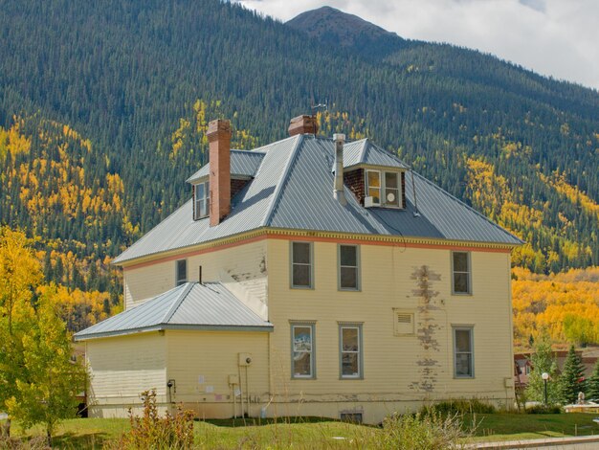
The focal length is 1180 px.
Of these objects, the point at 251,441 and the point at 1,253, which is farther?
the point at 1,253

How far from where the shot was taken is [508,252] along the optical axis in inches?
1898

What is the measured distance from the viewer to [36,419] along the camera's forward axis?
36469mm

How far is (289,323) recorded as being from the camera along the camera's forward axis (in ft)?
138

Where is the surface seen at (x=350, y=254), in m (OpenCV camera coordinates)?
(1.92, 1.09, 44.00)

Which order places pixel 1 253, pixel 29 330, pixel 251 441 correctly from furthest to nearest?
1. pixel 1 253
2. pixel 29 330
3. pixel 251 441

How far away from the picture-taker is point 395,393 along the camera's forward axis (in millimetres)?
44031

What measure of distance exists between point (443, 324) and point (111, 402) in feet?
43.0

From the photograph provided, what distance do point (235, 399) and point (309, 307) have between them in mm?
4505

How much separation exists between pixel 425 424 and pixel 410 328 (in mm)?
25602

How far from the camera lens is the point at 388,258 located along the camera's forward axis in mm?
44750

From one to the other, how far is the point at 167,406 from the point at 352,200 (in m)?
11.3

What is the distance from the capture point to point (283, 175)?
45094mm

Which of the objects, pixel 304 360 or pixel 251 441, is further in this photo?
pixel 304 360

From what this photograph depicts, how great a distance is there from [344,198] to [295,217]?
3.11 m

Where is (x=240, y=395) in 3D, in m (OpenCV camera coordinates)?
(-2.03, 5.90, 40.59)

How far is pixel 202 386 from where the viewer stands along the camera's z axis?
39875 mm

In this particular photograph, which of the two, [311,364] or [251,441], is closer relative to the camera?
[251,441]

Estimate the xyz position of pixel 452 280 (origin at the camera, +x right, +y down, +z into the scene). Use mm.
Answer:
(6023, 2171, 46375)

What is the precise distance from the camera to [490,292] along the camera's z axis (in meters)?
47.4

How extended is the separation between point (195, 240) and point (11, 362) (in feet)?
33.1

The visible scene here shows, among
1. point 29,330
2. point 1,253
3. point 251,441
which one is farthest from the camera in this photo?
point 1,253

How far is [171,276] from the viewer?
4784cm
